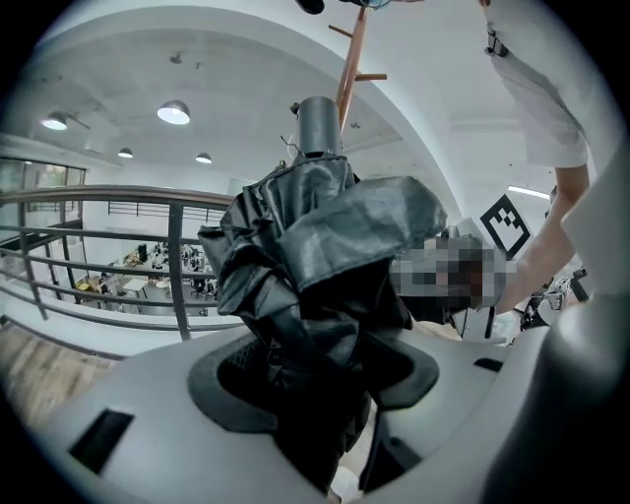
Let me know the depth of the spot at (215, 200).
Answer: 24.5 inches
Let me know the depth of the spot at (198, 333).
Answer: 30.5 inches
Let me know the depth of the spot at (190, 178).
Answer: 176.9 inches
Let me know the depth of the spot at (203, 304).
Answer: 28.9 inches
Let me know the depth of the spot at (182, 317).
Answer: 25.7 inches
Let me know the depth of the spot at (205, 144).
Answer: 148.7 inches
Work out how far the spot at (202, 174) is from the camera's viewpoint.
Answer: 185.7 inches
